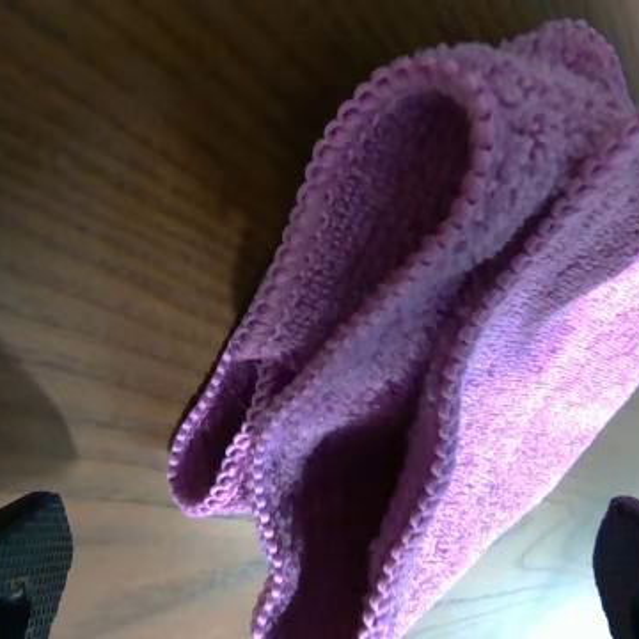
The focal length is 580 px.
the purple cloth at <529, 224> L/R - right
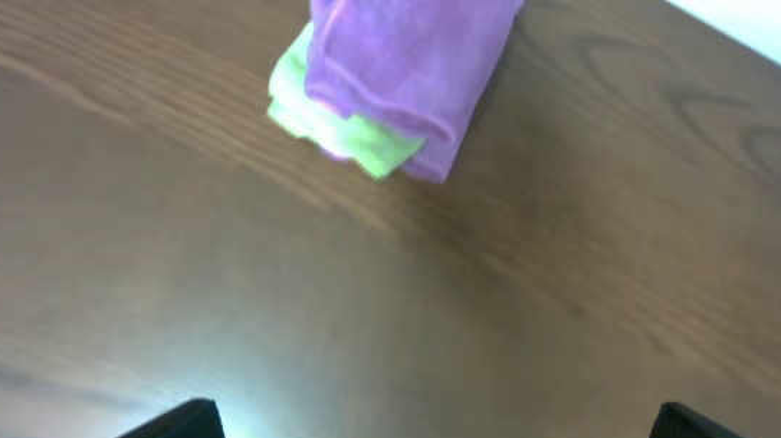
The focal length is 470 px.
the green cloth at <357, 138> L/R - left
